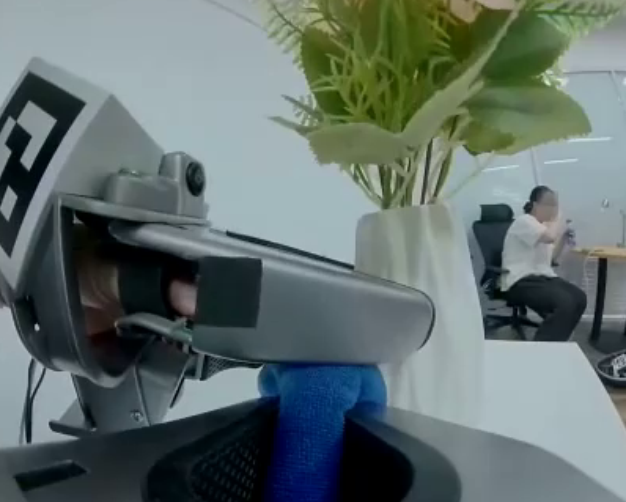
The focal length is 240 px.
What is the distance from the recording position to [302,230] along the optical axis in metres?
1.222

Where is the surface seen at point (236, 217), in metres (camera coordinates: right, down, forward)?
(-0.302, -0.134, 0.928)

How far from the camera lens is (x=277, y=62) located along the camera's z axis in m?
1.206

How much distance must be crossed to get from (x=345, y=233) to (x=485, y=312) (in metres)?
1.713

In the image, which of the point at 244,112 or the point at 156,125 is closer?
the point at 156,125

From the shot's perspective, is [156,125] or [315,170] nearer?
[156,125]

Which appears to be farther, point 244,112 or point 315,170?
point 315,170

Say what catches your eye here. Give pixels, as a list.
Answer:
- pot (445, 299)

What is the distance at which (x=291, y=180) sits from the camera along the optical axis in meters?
1.198

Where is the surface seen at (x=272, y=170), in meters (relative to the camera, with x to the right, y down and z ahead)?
(-0.188, -0.380, 1.105)

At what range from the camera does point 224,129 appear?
0.918m

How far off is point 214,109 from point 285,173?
0.437m

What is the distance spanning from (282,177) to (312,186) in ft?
0.739

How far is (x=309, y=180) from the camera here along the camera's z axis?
4.290 feet

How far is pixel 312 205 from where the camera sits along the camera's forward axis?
1302mm

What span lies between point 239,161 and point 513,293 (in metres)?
2.038

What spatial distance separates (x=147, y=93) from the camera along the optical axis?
672 mm

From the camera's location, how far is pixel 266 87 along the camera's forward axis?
1.124m
